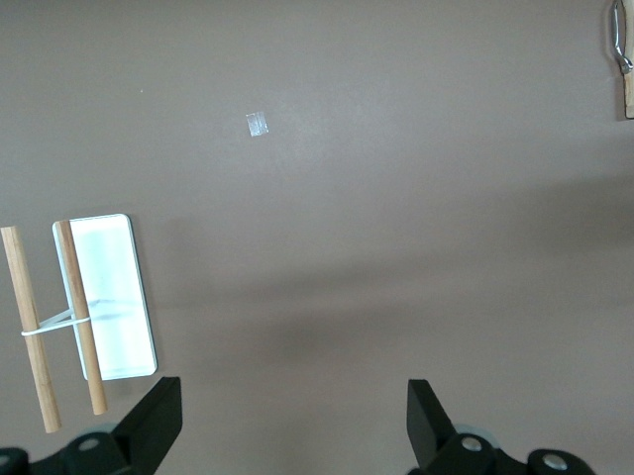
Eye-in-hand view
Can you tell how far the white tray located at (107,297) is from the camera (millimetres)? approx. 549 mm
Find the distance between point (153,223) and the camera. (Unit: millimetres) approx. 541 mm
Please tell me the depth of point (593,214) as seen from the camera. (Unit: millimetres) approx. 547 mm
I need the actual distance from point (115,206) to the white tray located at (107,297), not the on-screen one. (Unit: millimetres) approx. 132 mm
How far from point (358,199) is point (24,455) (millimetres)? approx. 474 mm
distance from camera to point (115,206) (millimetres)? approx. 538 mm
